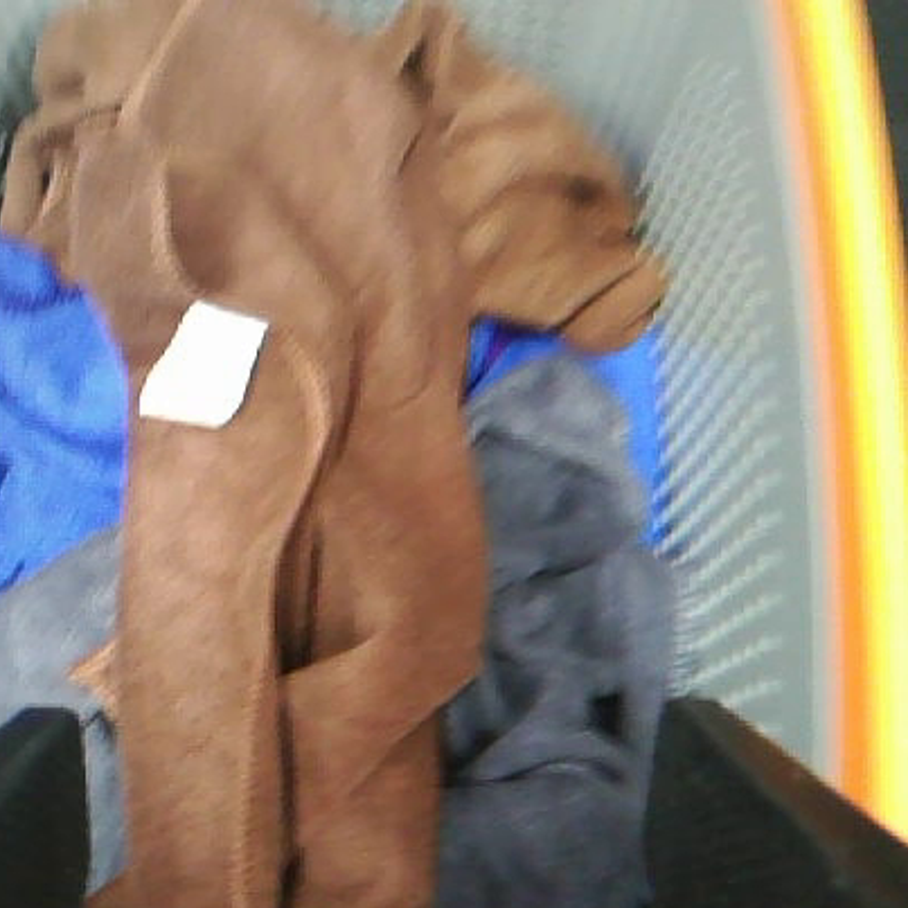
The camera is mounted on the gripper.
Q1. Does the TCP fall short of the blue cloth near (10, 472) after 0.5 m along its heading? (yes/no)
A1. no

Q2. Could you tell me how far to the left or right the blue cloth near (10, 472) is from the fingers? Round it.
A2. Just about 11 cm to the left.

